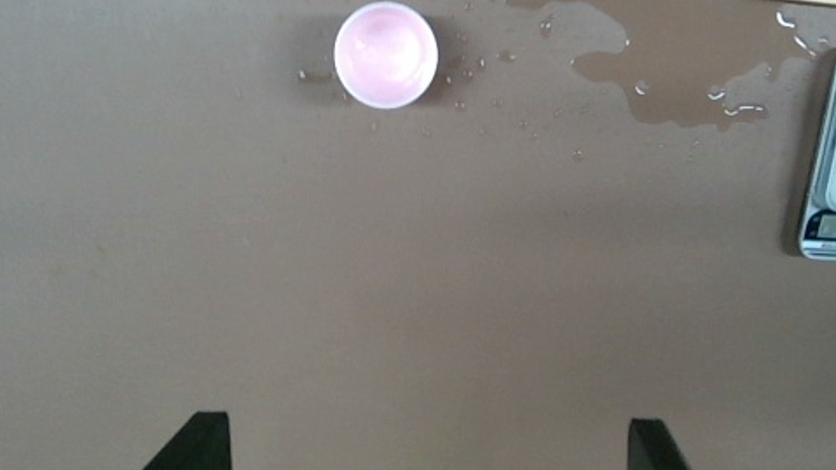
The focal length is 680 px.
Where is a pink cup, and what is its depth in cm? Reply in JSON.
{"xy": [384, 44], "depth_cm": 50.7}
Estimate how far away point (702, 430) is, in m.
0.72
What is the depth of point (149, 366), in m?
0.63
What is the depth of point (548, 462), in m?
0.71
